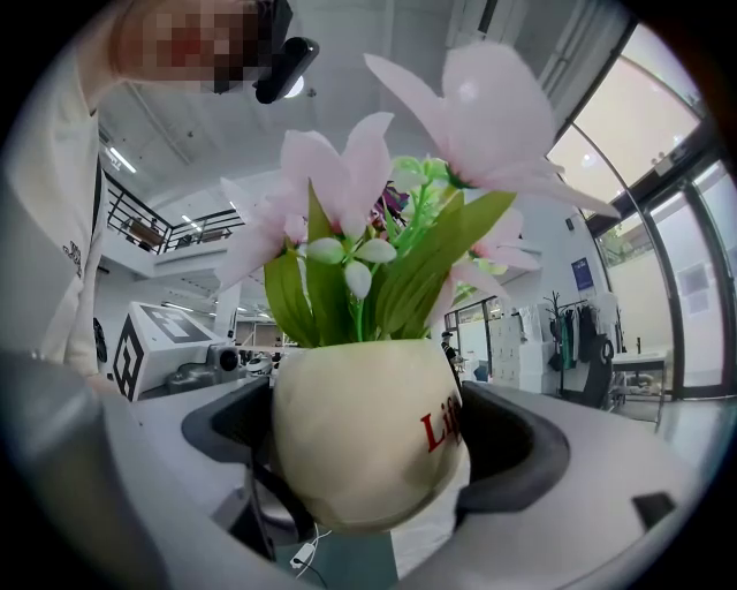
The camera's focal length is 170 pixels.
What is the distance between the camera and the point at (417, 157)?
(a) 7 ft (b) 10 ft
(b) 10 ft

